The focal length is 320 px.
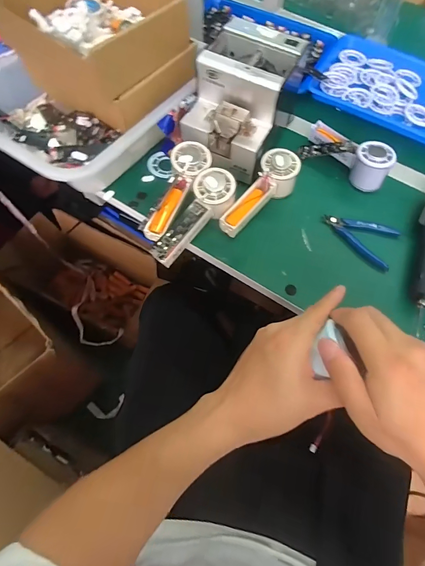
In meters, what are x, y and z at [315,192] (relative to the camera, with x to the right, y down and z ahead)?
(0.169, -0.149, 0.500)

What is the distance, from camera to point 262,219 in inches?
18.81

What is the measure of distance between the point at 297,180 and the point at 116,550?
1.640 feet

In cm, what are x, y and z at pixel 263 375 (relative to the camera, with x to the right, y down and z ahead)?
(4.6, 7.8, 29.1)

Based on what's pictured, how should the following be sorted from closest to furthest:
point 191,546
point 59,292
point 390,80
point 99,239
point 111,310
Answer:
1. point 191,546
2. point 390,80
3. point 99,239
4. point 111,310
5. point 59,292

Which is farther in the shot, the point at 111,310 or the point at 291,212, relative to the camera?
the point at 111,310

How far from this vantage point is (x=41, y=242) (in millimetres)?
1056

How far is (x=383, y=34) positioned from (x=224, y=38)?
48.6 centimetres

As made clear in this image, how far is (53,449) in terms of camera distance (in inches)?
34.99

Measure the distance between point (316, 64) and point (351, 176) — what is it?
319mm

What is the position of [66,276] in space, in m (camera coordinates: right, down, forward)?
(-0.537, -0.034, 1.275)

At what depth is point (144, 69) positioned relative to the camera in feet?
1.426

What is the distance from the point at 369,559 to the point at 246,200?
1.630ft

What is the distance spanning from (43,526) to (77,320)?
2.063ft

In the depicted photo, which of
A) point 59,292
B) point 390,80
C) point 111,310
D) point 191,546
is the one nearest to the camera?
point 191,546

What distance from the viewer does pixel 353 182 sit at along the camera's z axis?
49.9cm

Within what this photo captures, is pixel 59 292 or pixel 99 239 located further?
pixel 59 292

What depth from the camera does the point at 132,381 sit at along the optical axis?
0.642m

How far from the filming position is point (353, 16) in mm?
691

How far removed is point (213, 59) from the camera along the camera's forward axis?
403mm

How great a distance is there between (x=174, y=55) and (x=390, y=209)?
1.353ft

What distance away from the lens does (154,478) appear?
1.060ft

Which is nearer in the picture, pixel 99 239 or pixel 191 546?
pixel 191 546
